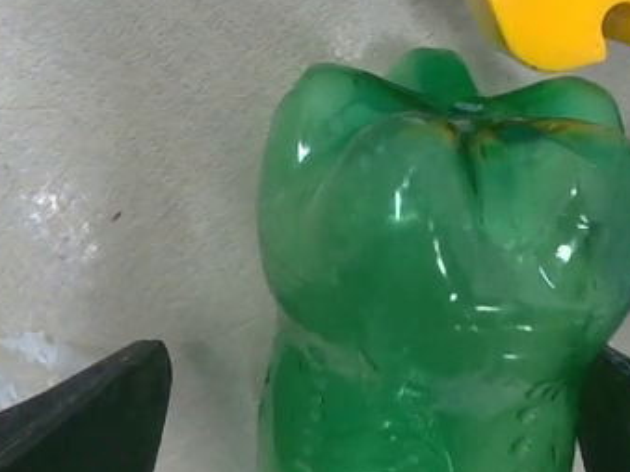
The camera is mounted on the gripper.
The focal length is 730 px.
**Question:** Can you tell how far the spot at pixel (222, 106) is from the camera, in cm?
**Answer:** 15.3

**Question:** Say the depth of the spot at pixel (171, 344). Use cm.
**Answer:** 16.7

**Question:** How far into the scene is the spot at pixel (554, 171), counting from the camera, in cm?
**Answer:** 9.3

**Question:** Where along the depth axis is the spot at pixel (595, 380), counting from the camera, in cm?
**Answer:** 12.5

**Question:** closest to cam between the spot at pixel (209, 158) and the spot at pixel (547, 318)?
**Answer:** spot at pixel (547, 318)

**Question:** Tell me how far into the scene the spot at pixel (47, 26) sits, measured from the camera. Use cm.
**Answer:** 14.6

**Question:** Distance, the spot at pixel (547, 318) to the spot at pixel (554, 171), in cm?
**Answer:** 2.0

